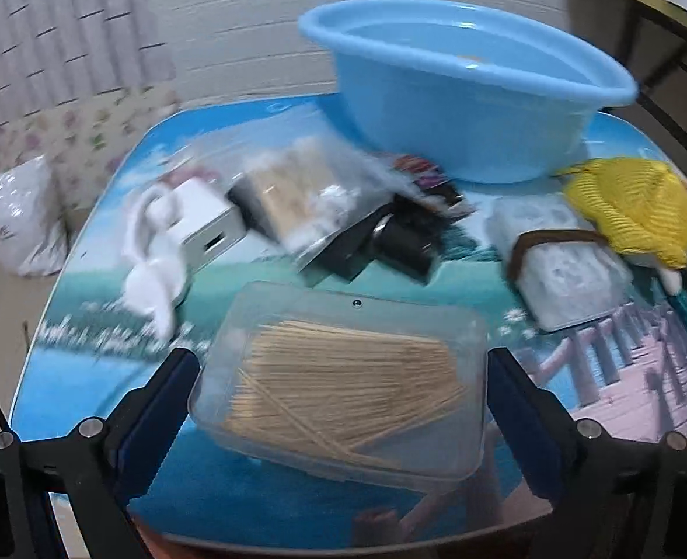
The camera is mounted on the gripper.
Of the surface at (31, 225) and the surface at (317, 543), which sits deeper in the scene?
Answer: The surface at (31, 225).
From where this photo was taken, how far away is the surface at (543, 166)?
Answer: 20.2 cm.
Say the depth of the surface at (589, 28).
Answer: 56.6 cm.
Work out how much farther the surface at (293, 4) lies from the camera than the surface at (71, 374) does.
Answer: 41.0 cm.
